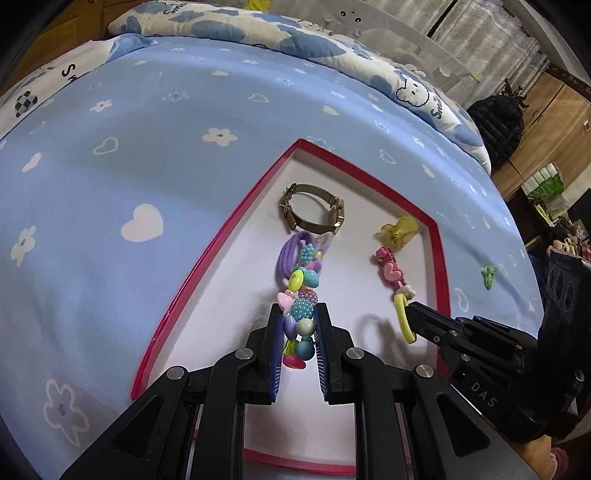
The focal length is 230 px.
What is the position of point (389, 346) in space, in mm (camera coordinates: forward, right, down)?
(174, 78, 80)

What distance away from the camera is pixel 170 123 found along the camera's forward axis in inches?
8.92

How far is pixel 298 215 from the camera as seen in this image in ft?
0.70

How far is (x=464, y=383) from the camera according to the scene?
0.09 metres

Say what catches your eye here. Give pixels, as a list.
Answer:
- colourful bead bracelet [301, 295]

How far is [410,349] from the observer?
0.18 m

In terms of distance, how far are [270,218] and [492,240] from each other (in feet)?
1.83

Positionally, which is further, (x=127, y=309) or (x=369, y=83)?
(x=369, y=83)

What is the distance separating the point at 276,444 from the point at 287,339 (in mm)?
79

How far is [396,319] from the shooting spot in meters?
0.19

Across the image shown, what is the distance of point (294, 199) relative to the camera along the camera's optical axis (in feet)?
0.73

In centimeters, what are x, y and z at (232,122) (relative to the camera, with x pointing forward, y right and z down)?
(26.5, -9.1, -17.8)

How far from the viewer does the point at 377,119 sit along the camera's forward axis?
1.544 ft

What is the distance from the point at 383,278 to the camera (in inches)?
8.34

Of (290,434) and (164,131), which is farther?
(164,131)

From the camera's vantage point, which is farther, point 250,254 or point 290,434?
point 250,254

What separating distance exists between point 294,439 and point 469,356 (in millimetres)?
121

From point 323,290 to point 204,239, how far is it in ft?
0.33
